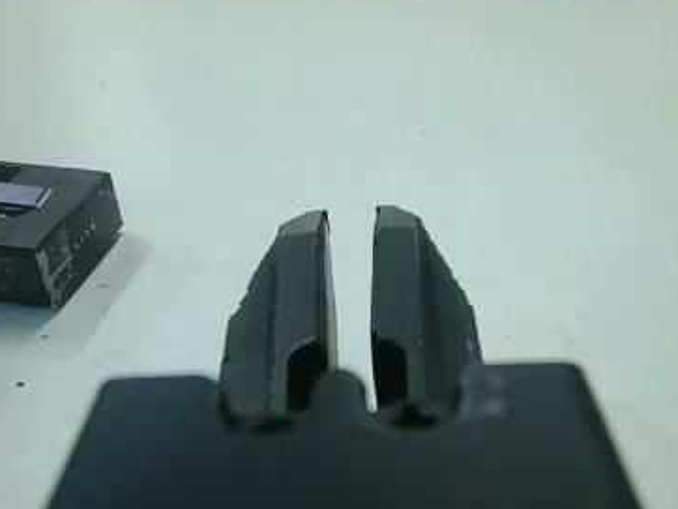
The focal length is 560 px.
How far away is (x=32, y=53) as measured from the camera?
452 mm

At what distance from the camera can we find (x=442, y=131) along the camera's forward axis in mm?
310

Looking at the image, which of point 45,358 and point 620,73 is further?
point 620,73

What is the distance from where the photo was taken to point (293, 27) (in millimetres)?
493

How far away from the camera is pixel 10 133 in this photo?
327 mm

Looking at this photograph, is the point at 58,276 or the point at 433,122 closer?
the point at 58,276

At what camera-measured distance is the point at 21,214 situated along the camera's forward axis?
0.201m

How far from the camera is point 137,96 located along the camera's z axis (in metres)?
0.368

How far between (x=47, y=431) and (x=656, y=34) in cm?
50.5

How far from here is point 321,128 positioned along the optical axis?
0.319 metres

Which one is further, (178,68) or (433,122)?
(178,68)

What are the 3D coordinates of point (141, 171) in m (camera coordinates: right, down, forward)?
(-0.100, -0.042, 0.283)

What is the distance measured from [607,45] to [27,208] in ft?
1.379

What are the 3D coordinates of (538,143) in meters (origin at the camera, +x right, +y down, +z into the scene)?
(0.108, -0.060, 0.297)

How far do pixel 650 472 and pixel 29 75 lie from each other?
1.461ft

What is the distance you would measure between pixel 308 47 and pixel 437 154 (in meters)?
0.205

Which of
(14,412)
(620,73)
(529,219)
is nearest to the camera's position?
(14,412)

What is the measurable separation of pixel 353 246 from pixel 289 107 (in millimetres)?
153

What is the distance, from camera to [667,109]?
326 millimetres

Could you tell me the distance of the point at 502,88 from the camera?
36.1 centimetres

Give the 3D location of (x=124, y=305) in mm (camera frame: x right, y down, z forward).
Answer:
(-77, 18, 201)

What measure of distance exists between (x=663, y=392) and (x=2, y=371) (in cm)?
20.2

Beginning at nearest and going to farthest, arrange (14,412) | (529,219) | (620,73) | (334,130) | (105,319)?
(14,412), (105,319), (529,219), (334,130), (620,73)
